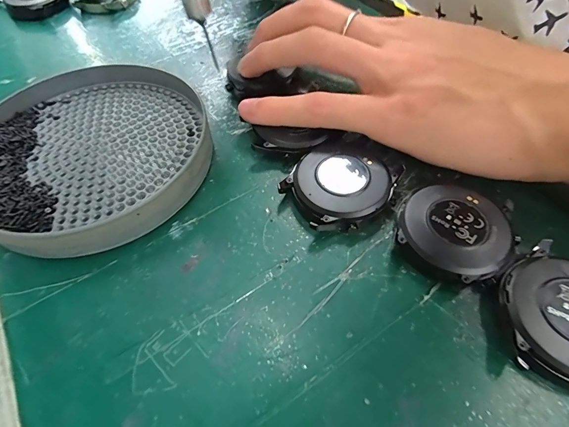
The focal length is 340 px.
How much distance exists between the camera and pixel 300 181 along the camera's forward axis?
0.506 ft

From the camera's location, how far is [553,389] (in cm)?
11.1

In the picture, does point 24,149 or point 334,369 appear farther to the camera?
point 24,149

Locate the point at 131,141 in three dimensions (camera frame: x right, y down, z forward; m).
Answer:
(-0.078, -0.037, 0.174)

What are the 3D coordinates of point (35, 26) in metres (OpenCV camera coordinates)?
(-0.194, -0.146, 0.266)

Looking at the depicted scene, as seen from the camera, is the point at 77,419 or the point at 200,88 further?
the point at 200,88

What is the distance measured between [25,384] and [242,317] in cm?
7.6

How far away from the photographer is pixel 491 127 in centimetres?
13.8

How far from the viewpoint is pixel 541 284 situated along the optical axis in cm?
12.1

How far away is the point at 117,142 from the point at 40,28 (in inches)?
6.87

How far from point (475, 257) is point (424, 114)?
0.202 ft

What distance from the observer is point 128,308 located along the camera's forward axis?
0.132m

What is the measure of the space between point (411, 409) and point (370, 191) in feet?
0.268

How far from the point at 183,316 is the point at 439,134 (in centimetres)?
12.7

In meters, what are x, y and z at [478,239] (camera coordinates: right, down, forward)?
(0.075, 0.010, 0.132)

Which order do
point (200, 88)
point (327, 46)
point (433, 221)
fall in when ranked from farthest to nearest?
1. point (200, 88)
2. point (327, 46)
3. point (433, 221)

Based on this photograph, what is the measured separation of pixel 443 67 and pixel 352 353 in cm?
12.4

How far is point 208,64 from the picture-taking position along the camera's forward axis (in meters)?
0.226

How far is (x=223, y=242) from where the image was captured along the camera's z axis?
0.485ft

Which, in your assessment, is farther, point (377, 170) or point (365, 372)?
point (377, 170)

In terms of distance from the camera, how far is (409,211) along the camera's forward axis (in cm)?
14.5

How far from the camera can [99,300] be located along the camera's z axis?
0.135m

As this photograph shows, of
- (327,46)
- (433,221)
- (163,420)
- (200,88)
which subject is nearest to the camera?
(163,420)
